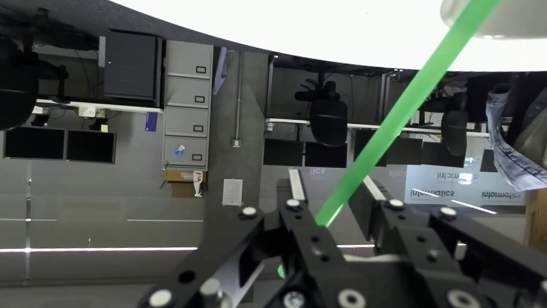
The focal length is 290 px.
depth of the spot at (169, 81) I'd say 3.03m.
Tell me if the spot at (73, 202) is beyond 2m from the camera. yes
Depth estimate for the spot at (156, 147), please. I'd say 3.65m.
How far is the spot at (169, 81) located from the spot at (140, 123)? That's roughly 0.86m.
What is the true 3D distance from the spot at (73, 202) to the spot at (227, 60)? My estimate is 2.56m.
